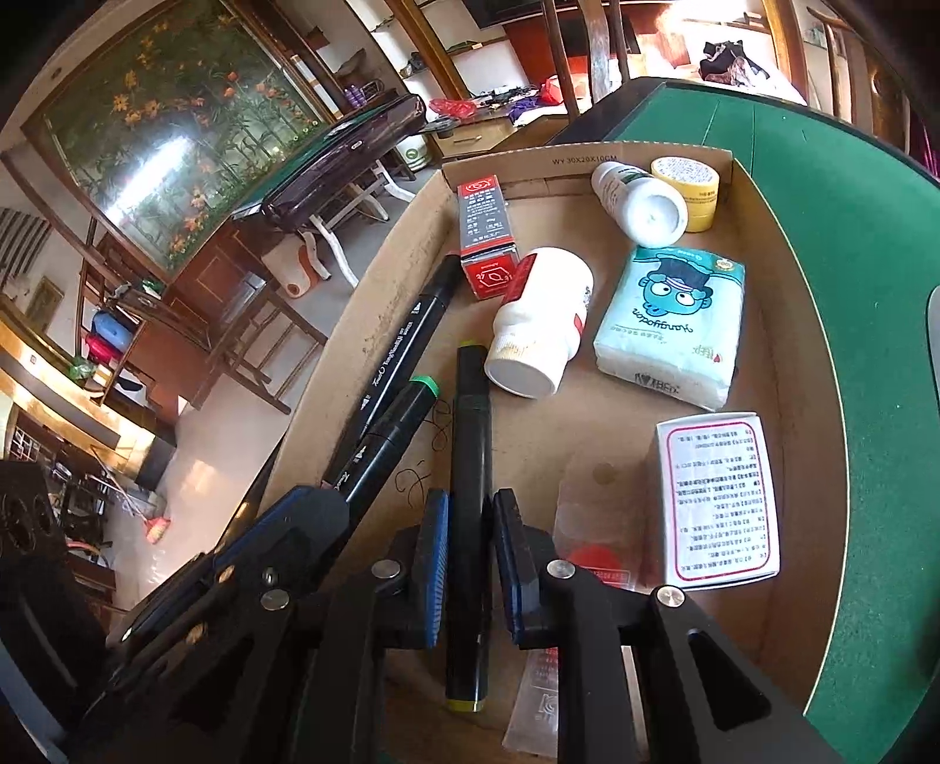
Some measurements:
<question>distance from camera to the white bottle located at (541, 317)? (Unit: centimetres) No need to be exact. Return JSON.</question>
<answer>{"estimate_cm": 12}</answer>
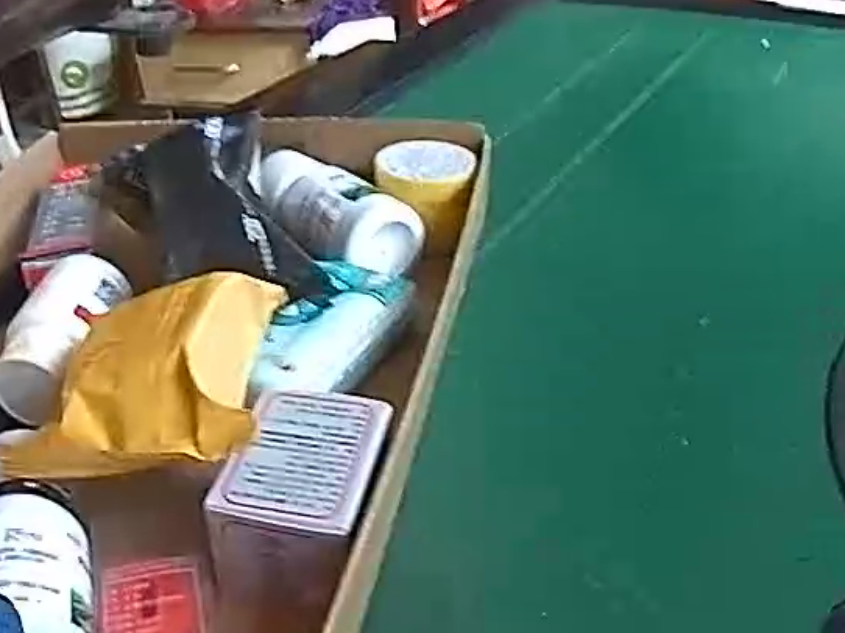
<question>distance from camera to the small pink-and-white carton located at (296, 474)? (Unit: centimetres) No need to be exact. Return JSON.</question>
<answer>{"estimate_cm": 22}</answer>
